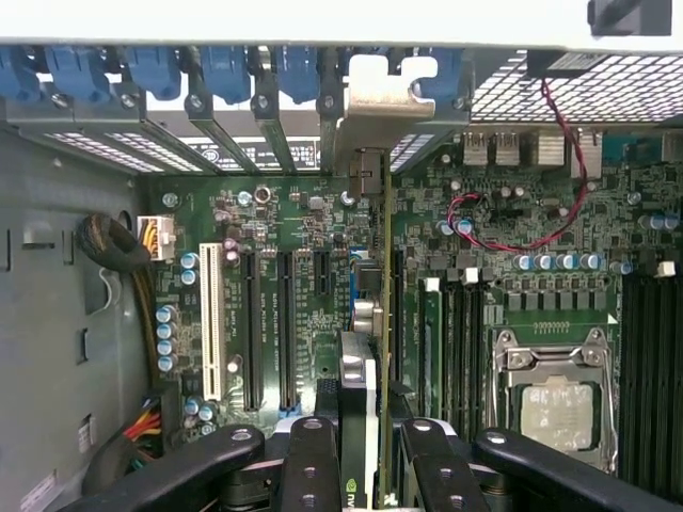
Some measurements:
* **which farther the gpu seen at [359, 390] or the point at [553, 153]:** The point at [553, 153].
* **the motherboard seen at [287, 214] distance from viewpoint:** 24 centimetres.
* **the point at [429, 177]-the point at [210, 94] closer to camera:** The point at [210, 94].
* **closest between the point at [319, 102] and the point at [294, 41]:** The point at [294, 41].
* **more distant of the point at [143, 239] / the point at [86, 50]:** The point at [143, 239].
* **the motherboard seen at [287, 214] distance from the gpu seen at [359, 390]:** 14 centimetres.
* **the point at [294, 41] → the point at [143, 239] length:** 15 centimetres.
